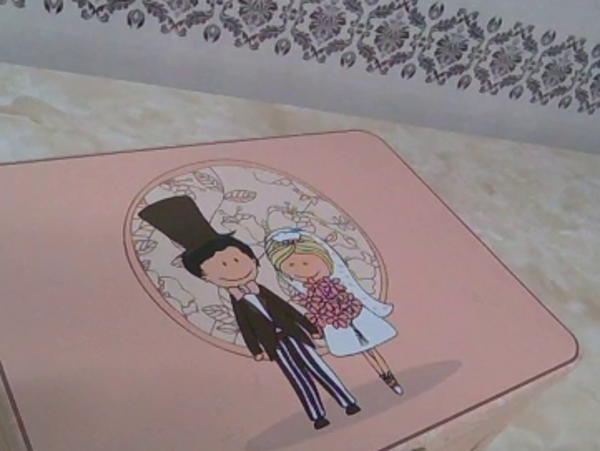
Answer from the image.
The point at (431, 408) and the tin near (250, 351) sit about 7 centimeters from each other.
From the viewpoint of this photo, the tin near (250, 351) is 24 centimeters away.
From the camera, the point at (560, 293) is more distant than the point at (371, 165) by 12 centimeters.
Weighing the point at (22, 395) against the point at (10, 50) for camera distance, the nearer is the point at (22, 395).
Of the pair the point at (195, 426) and the point at (431, 408), the one farther out is the point at (431, 408).
